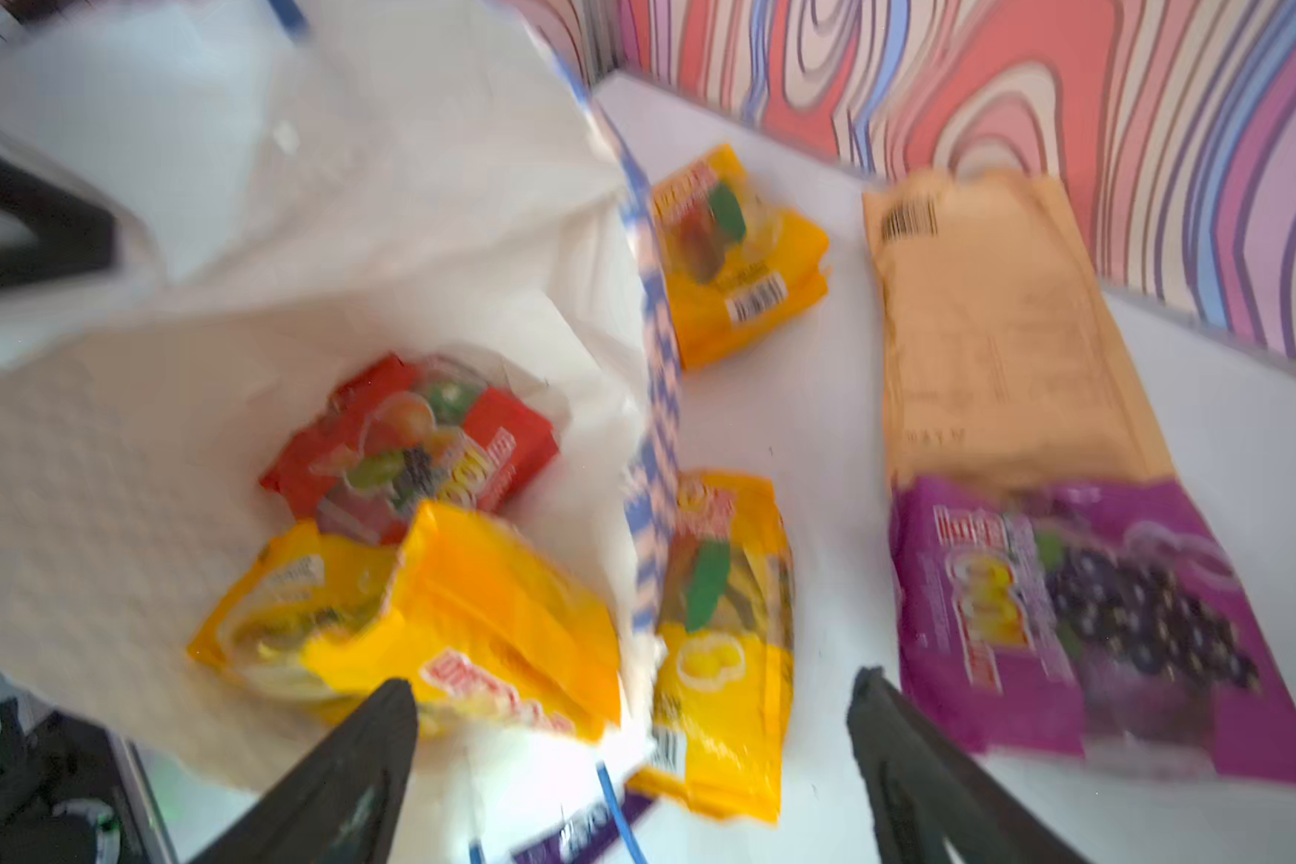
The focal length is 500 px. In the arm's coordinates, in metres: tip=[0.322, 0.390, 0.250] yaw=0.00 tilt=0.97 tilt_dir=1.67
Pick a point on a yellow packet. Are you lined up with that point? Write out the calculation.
Yellow packet: pixel (724, 621)
Spot straight below the gripper: (670, 708)
Error right in the image: about 0.030 m
Error up in the image: about 0.038 m
Image right, in the arm's axes = (cos(yaw), sin(yaw)) = (cos(0.00), sin(0.00)) = (1.000, 0.000)
Image up, in the arm's axes = (-sin(yaw), cos(yaw)) = (0.000, 1.000)
Move = error right * image right + error up * image up = 0.030 * (1.000, 0.000) + 0.038 * (0.000, 1.000) = (0.030, 0.038) m
Goal = tip + move = (0.322, 0.390) + (0.030, 0.038) = (0.352, 0.428) m
Length of the move = sqrt(0.030^2 + 0.038^2) = 0.048 m
Lined up (within 0.02 m)? 0.048 >= 0.02, so no
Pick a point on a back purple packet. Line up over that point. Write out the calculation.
Back purple packet: pixel (1080, 633)
Spot straight below the gripper: (670, 708)
Error right in the image: about 0.187 m
Error up in the image: about 0.027 m
Image right, in the arm's axes = (cos(yaw), sin(yaw)) = (cos(0.00), sin(0.00)) = (1.000, 0.000)
Image up, in the arm's axes = (-sin(yaw), cos(yaw)) = (0.000, 1.000)
Move = error right * image right + error up * image up = 0.187 * (1.000, 0.000) + 0.027 * (0.000, 1.000) = (0.187, 0.027) m
Goal = tip + move = (0.322, 0.390) + (0.187, 0.027) = (0.509, 0.417) m
Length of the move = sqrt(0.187^2 + 0.027^2) = 0.189 m
Lined up before moving (within 0.02 m)? 0.189 >= 0.02, so no
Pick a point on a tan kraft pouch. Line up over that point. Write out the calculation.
Tan kraft pouch: pixel (1016, 399)
Spot straight below the gripper: (670, 708)
Error right in the image: about 0.245 m
Error up in the image: about 0.175 m
Image right, in the arm's axes = (cos(yaw), sin(yaw)) = (cos(0.00), sin(0.00)) = (1.000, 0.000)
Image up, in the arm's axes = (-sin(yaw), cos(yaw)) = (0.000, 1.000)
Move = error right * image right + error up * image up = 0.245 * (1.000, 0.000) + 0.175 * (0.000, 1.000) = (0.245, 0.175) m
Goal = tip + move = (0.322, 0.390) + (0.245, 0.175) = (0.567, 0.565) m
Length of the move = sqrt(0.245^2 + 0.175^2) = 0.301 m
Lined up before moving (within 0.02 m)? 0.301 >= 0.02, so no
